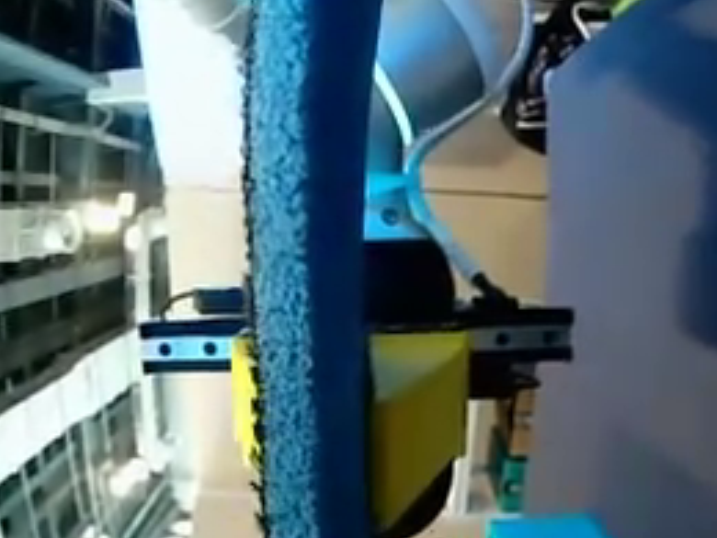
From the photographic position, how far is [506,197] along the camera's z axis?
7.500 ft

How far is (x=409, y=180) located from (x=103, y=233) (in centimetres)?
672.5

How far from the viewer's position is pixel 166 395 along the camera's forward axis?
663.9cm

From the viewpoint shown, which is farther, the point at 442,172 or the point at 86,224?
the point at 86,224

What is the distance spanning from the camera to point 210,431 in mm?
2669

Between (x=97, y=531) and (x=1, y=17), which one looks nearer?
(x=1, y=17)

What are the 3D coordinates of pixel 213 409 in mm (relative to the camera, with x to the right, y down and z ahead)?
(-689, 655, 2646)

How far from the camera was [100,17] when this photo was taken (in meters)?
5.879

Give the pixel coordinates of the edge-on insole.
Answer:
(318,340)

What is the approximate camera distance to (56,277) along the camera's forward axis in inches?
223.25

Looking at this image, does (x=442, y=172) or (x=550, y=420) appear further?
(x=442, y=172)

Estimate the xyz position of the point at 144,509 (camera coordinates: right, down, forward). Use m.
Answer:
(-2.681, 2.909, 6.442)

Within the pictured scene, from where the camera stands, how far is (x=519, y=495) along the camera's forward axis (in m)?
2.041

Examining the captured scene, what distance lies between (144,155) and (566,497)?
22.077 ft

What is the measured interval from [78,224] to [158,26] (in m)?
4.858

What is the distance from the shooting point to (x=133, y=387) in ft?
21.700

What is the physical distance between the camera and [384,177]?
0.352 metres

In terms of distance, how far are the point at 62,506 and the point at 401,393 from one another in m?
6.864
